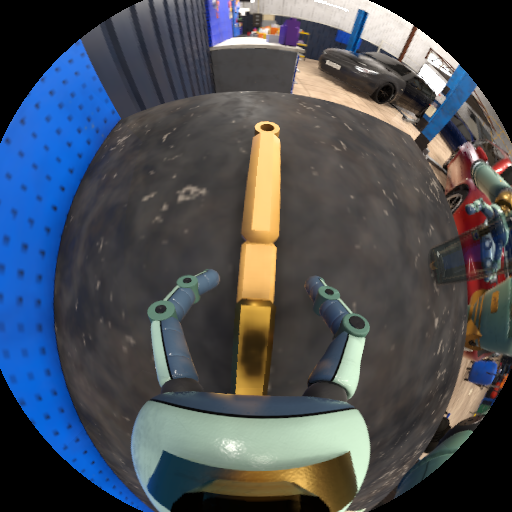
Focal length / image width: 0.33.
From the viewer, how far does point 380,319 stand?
10.9 cm

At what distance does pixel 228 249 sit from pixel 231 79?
1493mm

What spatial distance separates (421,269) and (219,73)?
1.554 meters

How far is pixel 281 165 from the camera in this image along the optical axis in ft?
0.458

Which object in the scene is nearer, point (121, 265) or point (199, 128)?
point (121, 265)

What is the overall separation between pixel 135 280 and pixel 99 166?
0.658 ft

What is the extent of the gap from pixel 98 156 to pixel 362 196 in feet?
1.216

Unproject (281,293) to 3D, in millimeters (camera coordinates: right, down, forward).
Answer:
(17, 26, 113)

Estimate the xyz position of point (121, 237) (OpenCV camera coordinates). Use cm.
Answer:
(-12.3, -1.7, 11.9)

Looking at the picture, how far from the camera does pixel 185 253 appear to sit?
0.117m

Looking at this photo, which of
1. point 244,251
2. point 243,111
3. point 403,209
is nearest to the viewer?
point 244,251

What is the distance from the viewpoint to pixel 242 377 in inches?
2.73

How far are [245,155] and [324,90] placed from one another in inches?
137.69

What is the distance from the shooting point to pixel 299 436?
16 mm

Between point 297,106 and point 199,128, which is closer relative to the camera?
point 199,128

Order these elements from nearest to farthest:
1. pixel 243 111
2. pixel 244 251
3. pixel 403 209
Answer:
pixel 244 251 < pixel 403 209 < pixel 243 111

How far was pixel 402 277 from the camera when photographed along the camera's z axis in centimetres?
11.8

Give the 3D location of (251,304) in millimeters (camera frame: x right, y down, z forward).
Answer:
(-2, 23, 78)

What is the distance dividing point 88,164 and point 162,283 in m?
0.257

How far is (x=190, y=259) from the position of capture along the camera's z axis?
0.382 ft

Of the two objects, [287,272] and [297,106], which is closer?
[287,272]

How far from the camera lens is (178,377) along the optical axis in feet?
0.109

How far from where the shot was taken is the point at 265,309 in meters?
0.077
